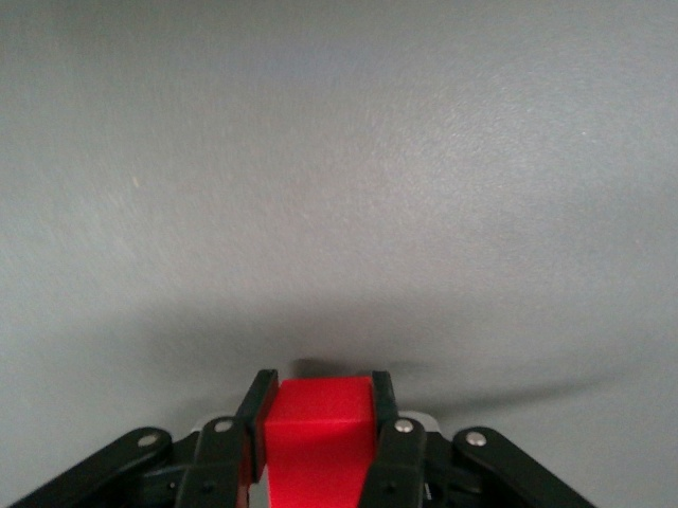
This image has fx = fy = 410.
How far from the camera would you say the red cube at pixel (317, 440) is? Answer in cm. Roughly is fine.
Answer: 13
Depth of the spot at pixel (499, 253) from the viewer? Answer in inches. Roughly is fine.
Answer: 6
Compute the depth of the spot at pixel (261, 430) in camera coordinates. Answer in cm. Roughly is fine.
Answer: 13
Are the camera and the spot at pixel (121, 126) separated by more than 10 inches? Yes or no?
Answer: no
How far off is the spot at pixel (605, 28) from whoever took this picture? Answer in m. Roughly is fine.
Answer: 0.15
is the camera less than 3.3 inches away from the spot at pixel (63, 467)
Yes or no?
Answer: no
